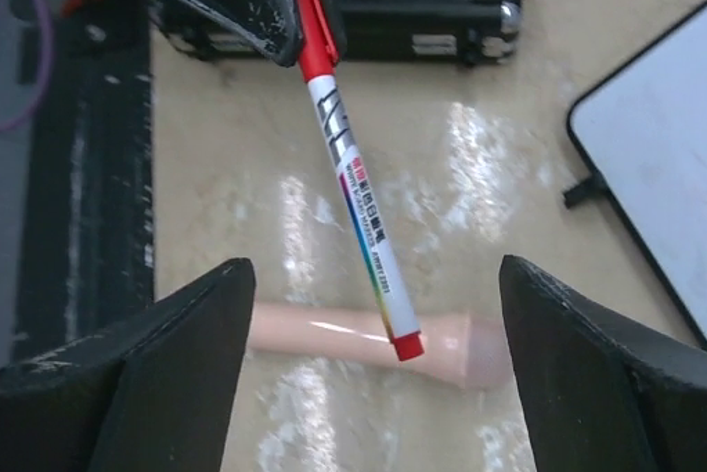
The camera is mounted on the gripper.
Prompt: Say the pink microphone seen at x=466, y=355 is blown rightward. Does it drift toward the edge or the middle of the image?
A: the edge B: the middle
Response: A

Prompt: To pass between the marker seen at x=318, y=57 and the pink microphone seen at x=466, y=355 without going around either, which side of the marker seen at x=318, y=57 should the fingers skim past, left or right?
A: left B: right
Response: B

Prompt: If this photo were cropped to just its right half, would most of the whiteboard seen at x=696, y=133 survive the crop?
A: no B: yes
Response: B

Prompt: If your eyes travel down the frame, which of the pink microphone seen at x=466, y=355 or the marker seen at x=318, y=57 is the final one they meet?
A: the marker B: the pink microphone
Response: B

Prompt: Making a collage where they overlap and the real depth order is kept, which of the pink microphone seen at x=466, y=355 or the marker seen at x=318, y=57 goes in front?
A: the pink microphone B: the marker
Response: B

